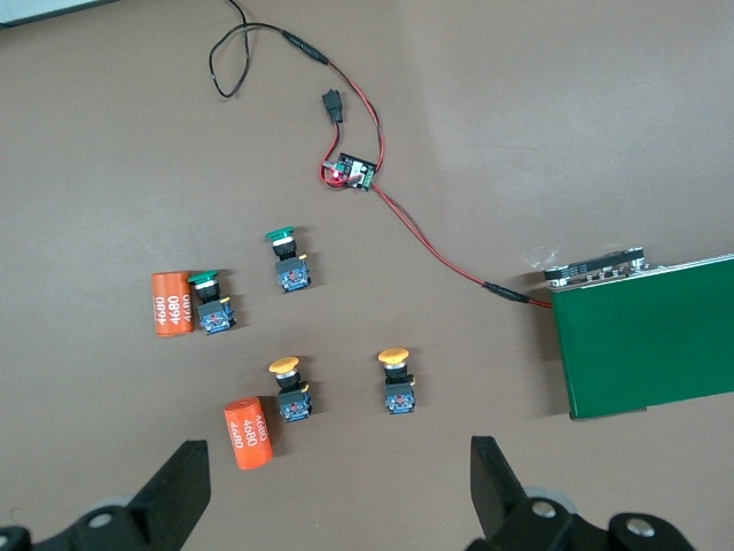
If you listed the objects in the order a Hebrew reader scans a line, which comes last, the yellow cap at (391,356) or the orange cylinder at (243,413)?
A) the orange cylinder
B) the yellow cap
A
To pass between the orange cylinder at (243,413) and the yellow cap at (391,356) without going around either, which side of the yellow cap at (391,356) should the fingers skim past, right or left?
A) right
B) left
B
